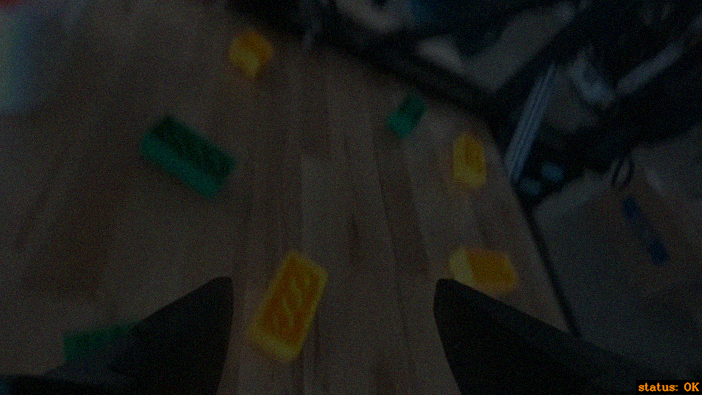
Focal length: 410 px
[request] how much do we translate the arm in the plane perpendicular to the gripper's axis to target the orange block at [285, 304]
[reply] left 2.2 cm, down 7.9 cm
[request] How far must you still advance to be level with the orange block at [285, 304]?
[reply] 13.1 cm
